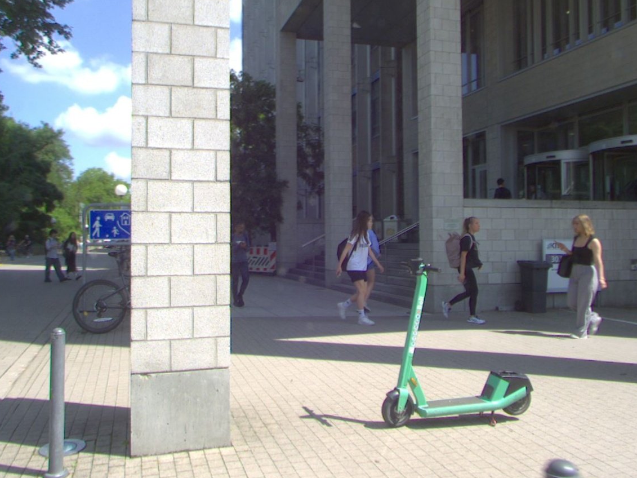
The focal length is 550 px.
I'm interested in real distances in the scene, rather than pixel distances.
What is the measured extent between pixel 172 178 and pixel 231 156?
421 mm

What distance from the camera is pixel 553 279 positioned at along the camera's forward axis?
36.5ft

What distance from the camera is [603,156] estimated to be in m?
14.9

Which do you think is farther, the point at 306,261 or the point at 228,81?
the point at 306,261

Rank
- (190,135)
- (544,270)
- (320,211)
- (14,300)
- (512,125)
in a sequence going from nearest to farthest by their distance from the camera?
(190,135) → (544,270) → (14,300) → (512,125) → (320,211)

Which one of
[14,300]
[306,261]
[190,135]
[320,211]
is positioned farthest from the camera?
[320,211]

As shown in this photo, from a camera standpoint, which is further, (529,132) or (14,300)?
(529,132)

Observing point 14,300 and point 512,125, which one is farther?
point 512,125

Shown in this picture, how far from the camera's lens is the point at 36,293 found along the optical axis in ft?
43.4

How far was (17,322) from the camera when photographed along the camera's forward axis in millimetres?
8516

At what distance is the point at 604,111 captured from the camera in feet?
50.2

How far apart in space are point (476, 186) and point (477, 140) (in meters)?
1.54

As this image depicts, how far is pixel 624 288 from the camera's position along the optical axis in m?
11.8

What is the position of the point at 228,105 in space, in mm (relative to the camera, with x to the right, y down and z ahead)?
(-603, -853, 3621)

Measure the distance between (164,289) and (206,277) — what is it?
28 cm

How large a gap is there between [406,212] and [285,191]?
17.4 ft

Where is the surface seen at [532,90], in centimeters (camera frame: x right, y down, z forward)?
(592, -400, 1597)

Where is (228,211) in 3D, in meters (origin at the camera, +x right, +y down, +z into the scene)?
(-0.61, -0.18, 3.64)

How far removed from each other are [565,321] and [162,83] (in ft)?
28.2

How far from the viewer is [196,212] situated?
359 cm

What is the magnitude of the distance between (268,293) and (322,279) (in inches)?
141

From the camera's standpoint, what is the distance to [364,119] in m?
27.9

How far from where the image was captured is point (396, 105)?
83.1 feet
